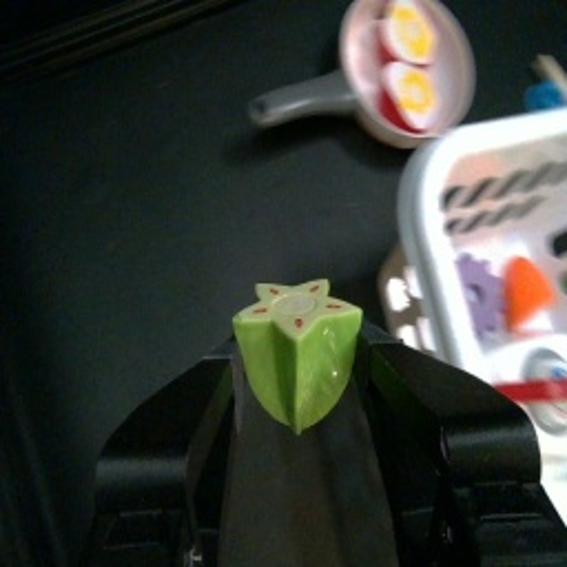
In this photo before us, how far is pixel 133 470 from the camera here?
7.0 cm

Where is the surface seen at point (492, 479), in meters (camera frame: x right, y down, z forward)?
(0.043, 0.030, 0.072)

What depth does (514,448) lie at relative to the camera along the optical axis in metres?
0.072

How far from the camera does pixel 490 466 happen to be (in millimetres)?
72

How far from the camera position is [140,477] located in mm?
70

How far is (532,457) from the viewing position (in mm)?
72

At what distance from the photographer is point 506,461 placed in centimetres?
7.2

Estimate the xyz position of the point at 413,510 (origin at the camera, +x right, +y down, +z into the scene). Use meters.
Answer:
(0.038, 0.049, 0.101)

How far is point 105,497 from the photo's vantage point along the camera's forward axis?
0.069m

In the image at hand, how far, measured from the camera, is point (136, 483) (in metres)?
0.069

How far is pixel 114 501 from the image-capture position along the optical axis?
6.9 cm
